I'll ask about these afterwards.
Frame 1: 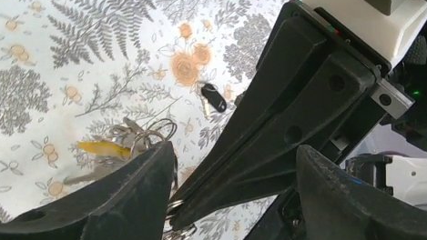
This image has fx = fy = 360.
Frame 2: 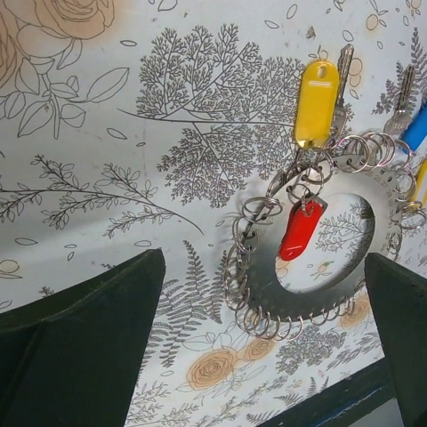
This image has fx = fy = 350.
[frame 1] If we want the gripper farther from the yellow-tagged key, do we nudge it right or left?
Right.

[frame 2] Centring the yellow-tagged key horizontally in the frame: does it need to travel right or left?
Left.

